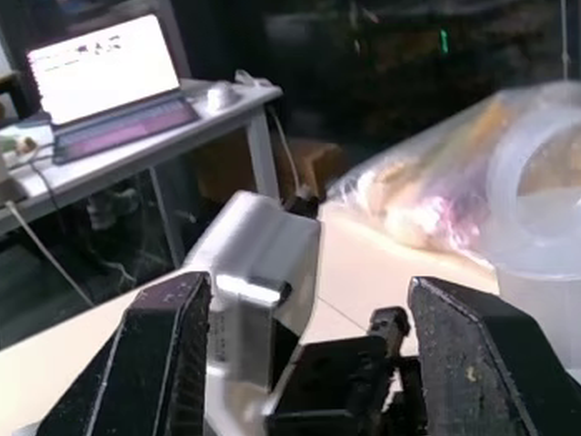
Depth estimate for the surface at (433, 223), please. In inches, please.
The depth is 25.2in.
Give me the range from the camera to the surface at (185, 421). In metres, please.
0.071m or so.
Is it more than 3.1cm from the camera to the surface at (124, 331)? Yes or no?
Yes.
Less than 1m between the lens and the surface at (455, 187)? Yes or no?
Yes.
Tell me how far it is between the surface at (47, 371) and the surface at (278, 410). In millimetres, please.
516mm or so.
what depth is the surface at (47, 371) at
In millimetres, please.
643mm.
